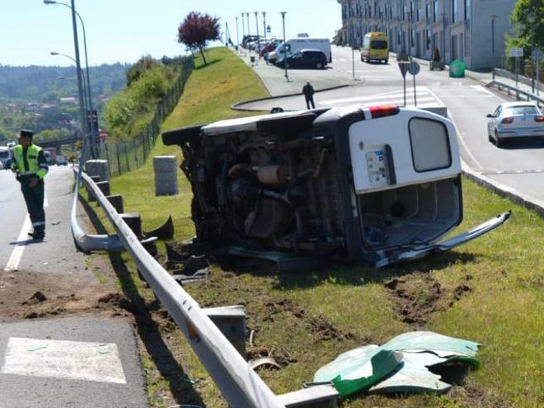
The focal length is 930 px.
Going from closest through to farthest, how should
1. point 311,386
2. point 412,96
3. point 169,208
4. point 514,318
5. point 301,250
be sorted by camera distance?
point 311,386 → point 514,318 → point 301,250 → point 169,208 → point 412,96

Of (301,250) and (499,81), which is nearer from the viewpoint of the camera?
(301,250)

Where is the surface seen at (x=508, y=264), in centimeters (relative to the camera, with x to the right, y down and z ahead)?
(244, 62, 962)

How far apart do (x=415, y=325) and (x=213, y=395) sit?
194 cm

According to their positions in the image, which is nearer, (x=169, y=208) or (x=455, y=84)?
(x=169, y=208)

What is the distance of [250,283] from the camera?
996 cm

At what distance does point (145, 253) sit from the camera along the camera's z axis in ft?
24.4

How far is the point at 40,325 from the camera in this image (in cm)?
810

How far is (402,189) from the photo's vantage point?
37.1 ft

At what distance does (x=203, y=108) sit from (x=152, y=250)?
49.8m

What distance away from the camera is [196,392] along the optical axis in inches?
243

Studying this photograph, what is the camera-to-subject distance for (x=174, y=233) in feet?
46.7

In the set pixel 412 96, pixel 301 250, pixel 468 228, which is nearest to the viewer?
pixel 301 250

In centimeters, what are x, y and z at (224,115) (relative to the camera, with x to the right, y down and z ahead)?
(-255, -475, 5031)

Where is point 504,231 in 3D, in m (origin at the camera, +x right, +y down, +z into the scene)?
(3.08, 0.36, 12.28)

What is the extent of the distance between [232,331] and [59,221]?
1251 cm

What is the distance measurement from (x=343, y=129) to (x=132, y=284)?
2840 mm

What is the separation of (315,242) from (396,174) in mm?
1149

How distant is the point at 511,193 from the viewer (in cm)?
1570

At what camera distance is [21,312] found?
8.68m

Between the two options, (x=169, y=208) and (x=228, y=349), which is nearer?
(x=228, y=349)

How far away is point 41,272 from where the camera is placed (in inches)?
442

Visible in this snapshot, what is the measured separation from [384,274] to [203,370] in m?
3.26
